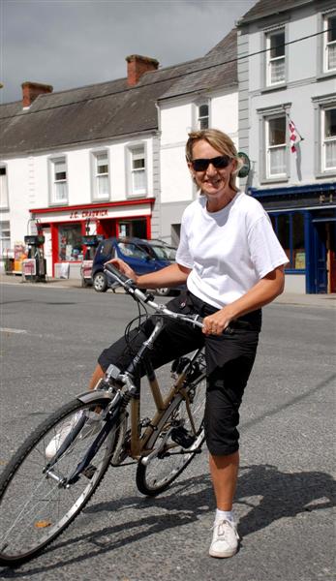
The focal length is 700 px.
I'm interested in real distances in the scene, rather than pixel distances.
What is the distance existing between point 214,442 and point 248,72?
74.7 feet

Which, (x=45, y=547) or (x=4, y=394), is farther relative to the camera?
(x=4, y=394)

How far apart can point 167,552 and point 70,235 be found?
29847mm

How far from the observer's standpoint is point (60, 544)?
3.38 m

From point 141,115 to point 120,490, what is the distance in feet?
88.7

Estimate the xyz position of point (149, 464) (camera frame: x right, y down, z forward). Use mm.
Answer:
(-102, 968, 3889)

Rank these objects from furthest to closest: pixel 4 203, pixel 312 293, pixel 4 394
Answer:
pixel 4 203 → pixel 312 293 → pixel 4 394

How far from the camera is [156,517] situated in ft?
12.3

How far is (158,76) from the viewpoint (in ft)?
102

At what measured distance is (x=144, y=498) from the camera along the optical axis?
13.2ft

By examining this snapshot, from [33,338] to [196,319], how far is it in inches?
295

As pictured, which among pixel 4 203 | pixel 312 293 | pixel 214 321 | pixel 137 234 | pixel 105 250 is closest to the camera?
pixel 214 321

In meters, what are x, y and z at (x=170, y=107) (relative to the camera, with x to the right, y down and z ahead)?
(0.11, -7.21, 27.58)

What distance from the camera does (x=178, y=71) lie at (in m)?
30.1

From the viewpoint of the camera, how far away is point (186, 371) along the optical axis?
3.85 metres

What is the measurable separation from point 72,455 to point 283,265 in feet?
4.38

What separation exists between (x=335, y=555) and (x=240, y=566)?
1.55ft

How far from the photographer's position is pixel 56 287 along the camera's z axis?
25625mm

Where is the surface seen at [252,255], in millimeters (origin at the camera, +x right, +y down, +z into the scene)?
(394, -165, 3266)

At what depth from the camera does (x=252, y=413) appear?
19.7 ft

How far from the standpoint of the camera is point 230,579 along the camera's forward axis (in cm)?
304

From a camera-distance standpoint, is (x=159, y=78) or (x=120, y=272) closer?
(x=120, y=272)

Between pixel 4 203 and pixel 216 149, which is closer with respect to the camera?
pixel 216 149
